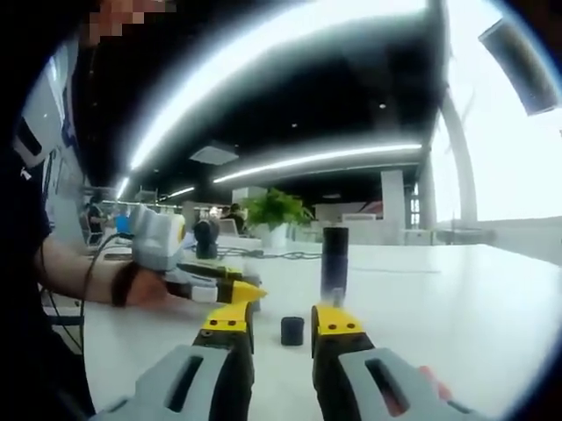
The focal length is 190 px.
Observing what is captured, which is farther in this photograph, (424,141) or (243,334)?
(424,141)

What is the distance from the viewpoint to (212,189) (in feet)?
16.412

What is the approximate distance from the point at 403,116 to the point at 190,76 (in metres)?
3.420

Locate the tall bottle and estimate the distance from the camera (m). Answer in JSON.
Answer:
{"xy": [335, 261], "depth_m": 0.218}

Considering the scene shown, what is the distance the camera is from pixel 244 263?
58.6 centimetres

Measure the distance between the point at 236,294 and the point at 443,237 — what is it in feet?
7.777

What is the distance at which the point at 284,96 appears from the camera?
234.3cm

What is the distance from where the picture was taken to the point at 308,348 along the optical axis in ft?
0.503

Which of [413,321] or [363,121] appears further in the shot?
[363,121]

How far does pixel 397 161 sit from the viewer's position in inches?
169.35

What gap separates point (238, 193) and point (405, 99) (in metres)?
4.522

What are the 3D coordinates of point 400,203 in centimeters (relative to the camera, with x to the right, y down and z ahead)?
(316.1, -41.1, 460.9)

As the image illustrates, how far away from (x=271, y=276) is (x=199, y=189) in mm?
5277

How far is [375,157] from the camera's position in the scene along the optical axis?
13.903ft

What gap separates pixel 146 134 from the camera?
2.630 metres

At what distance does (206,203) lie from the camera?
4954 millimetres

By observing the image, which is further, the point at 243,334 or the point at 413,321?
the point at 413,321

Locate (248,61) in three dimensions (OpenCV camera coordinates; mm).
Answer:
(-489, -1898, 1639)

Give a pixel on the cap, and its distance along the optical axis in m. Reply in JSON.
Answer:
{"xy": [292, 330], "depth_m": 0.165}
